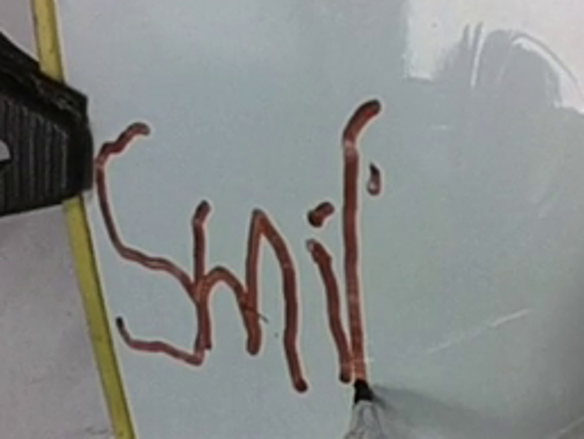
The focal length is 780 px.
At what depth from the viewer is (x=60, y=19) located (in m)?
0.145

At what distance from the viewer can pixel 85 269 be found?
0.163 m

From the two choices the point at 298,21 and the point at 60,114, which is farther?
the point at 60,114

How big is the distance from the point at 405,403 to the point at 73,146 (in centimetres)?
8.0

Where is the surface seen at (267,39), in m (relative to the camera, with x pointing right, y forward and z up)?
(-0.004, 0.127, 0.029)

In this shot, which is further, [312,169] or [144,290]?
[144,290]

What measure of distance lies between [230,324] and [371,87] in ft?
0.181

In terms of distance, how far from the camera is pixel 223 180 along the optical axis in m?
0.140

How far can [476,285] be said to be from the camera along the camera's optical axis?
0.123 metres

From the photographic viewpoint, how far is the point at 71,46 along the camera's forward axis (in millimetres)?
146

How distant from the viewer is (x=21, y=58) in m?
0.161

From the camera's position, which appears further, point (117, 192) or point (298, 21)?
point (117, 192)

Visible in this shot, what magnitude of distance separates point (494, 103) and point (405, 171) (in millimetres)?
18

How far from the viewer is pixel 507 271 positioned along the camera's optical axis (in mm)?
120

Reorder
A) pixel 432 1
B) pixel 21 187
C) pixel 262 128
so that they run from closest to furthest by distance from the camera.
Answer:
pixel 432 1
pixel 262 128
pixel 21 187

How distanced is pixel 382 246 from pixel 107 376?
0.077m

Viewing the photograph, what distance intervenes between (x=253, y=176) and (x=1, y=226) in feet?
0.924

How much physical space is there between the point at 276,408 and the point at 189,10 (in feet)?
0.253

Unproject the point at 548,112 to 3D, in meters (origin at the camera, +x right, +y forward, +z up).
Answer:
(0.037, 0.109, 0.016)

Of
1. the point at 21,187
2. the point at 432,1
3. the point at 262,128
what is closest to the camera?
the point at 432,1

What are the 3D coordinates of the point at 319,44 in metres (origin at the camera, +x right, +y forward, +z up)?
(0.004, 0.122, 0.028)

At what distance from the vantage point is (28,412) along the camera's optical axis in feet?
0.983

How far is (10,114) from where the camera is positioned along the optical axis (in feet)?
0.485
